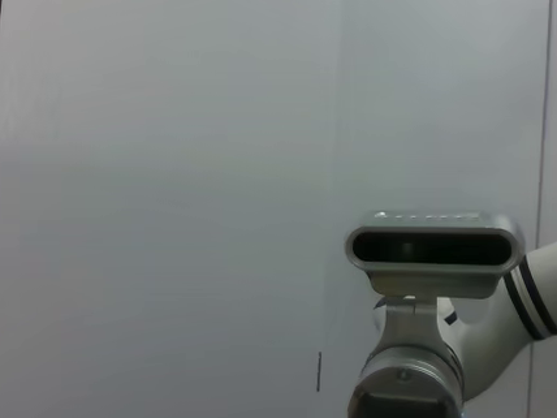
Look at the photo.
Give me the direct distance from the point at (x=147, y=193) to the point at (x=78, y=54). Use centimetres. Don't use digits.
nineteen centimetres

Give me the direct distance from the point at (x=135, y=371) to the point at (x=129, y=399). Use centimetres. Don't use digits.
three centimetres

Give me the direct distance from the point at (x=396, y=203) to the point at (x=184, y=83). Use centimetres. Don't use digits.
twenty-eight centimetres

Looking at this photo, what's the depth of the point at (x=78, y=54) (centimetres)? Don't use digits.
ninety-three centimetres

